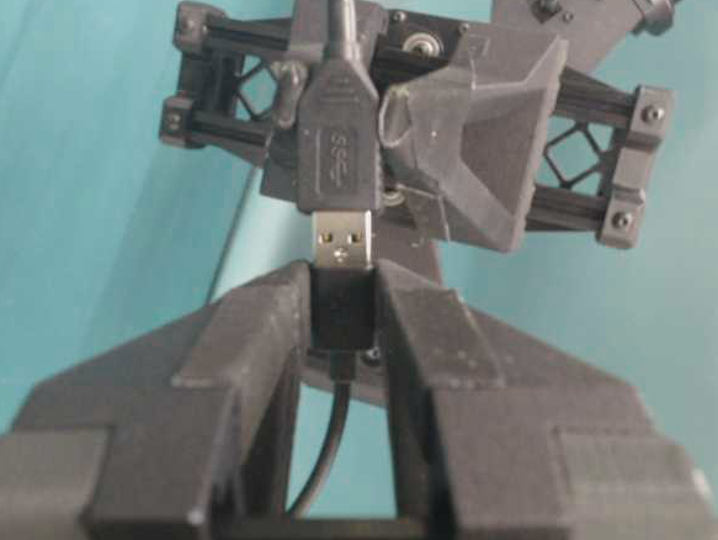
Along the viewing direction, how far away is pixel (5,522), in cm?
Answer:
Around 6.3 centimetres
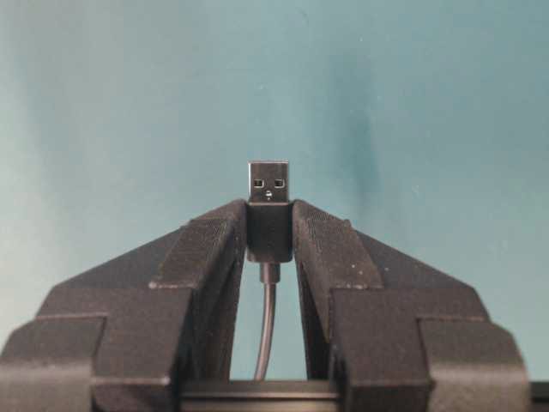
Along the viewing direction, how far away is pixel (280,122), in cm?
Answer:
Around 20.1 centimetres
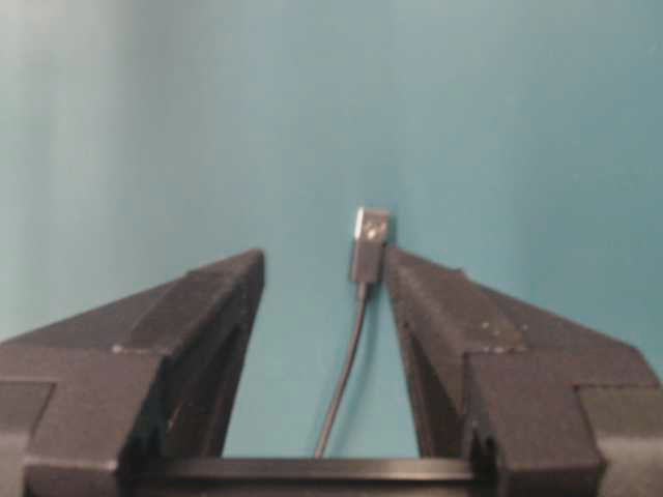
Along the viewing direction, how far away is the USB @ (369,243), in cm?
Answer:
Around 26.7 centimetres
